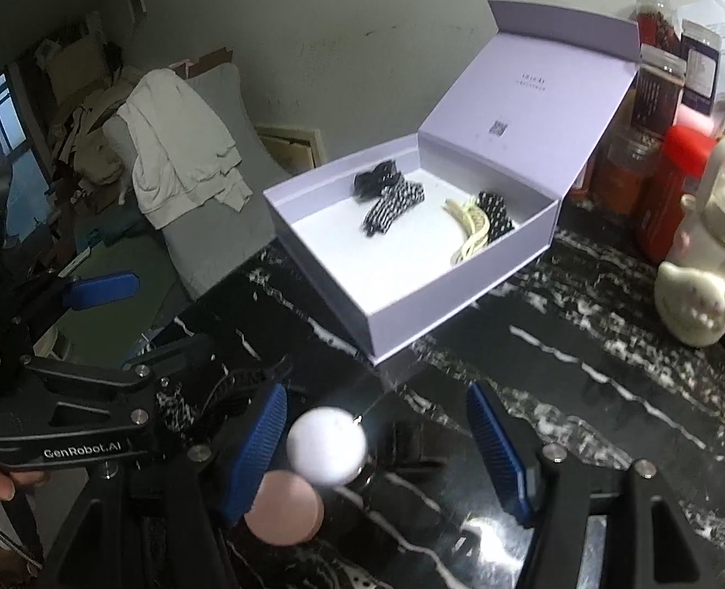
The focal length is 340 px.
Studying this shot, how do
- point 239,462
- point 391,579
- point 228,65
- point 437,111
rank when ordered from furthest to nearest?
point 228,65, point 437,111, point 391,579, point 239,462

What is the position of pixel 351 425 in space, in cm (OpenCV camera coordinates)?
(-0.7, 8.0, 19.5)

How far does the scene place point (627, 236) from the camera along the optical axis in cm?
31.3

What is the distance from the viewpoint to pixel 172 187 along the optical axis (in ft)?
2.486

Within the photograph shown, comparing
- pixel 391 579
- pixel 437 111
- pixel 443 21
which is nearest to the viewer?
pixel 391 579

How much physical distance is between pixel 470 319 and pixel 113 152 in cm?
217.3

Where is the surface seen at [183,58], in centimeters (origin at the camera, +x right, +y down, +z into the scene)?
(-84.5, -109.3, 111.1)

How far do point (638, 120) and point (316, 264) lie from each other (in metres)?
0.391

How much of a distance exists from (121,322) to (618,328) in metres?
1.198

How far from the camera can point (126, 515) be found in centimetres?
5.4

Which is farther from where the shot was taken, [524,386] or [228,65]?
[228,65]

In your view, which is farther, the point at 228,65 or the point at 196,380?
the point at 228,65

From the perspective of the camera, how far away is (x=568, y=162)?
272 mm

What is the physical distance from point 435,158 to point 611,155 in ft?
0.762

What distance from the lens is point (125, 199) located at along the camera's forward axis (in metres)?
0.814

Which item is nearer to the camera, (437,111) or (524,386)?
(524,386)

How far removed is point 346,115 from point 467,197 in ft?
1.817

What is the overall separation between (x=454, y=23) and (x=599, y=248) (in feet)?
1.558

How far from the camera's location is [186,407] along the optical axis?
255mm

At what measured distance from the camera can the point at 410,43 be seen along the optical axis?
534mm

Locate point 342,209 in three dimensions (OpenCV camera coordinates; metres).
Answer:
(-0.025, -0.104, 0.406)

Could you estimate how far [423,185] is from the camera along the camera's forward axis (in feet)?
1.377

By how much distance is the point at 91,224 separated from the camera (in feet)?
4.917
